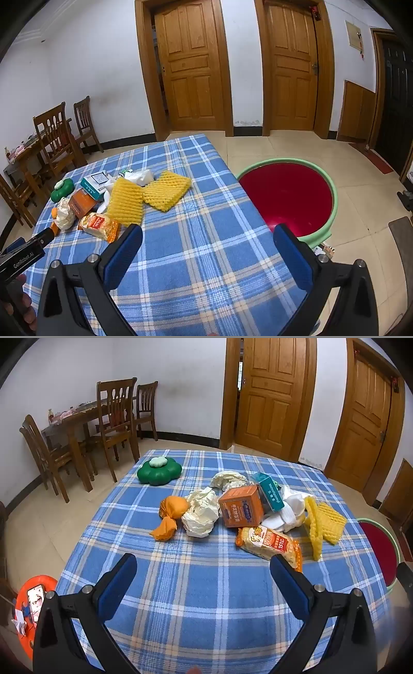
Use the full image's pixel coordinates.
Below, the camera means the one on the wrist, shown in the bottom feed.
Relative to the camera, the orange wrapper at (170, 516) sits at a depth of 216mm.
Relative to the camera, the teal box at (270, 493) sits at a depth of 203mm.
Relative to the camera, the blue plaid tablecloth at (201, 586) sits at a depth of 167mm.
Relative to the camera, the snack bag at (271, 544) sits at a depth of 187mm.
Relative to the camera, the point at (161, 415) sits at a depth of 1939mm.
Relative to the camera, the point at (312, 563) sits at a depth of 184mm.
